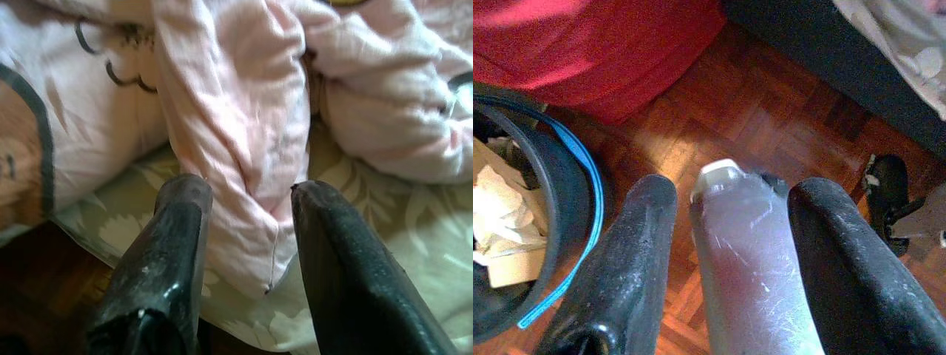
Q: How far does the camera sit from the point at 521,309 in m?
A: The z-distance from the camera to the point at 521,309 is 0.342 m.
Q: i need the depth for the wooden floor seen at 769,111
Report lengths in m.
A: The distance between the lens and the wooden floor seen at 769,111 is 0.593 m.
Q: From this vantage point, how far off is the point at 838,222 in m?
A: The point at 838,222 appears at a camera distance of 0.072 m.
